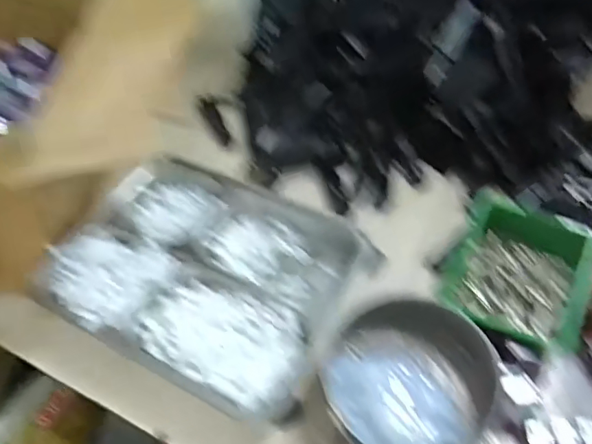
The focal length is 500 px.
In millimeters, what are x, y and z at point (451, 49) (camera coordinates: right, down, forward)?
(183, -203, 594)

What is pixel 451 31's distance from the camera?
0.596 meters

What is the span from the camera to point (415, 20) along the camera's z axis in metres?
0.604

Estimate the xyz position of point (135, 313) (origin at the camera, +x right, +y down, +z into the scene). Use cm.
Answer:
(-14.7, 8.4, 46.3)

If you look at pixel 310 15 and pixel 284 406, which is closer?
pixel 284 406

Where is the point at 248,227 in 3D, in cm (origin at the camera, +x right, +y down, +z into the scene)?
(-5.2, 0.6, 55.1)

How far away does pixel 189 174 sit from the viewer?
0.584 meters

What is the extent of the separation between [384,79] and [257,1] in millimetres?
214

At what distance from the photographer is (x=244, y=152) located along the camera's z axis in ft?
2.101

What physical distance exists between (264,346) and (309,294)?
0.255 feet

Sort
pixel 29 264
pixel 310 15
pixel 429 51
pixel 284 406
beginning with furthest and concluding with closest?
pixel 310 15 > pixel 429 51 > pixel 29 264 > pixel 284 406

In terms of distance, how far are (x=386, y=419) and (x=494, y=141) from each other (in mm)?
354

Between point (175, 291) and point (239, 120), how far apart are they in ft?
0.949

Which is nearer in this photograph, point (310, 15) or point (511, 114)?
point (511, 114)

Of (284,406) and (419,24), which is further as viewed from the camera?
(419,24)

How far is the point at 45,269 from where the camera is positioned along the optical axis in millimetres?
488

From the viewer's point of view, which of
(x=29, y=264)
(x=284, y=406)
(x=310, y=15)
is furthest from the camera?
(x=310, y=15)

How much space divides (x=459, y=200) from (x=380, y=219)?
3.74 inches

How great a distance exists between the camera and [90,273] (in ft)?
1.627

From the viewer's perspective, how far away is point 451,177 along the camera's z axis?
598mm

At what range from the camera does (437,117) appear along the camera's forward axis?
60.0 centimetres

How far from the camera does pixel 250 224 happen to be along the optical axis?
55.2 cm

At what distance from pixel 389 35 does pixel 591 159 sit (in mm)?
278
